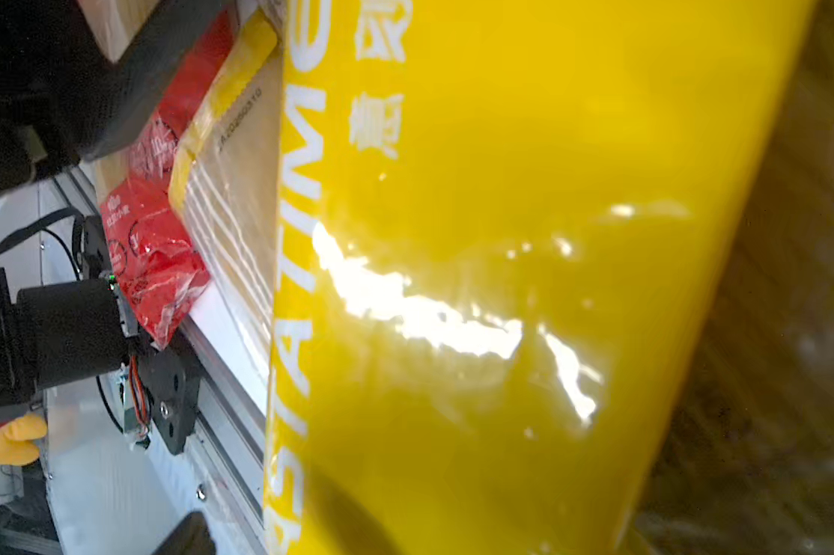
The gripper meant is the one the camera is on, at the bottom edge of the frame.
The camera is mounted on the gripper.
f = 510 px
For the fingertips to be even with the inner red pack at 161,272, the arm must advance 16 cm.
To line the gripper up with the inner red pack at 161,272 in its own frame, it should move 11 cm left and 4 cm down.
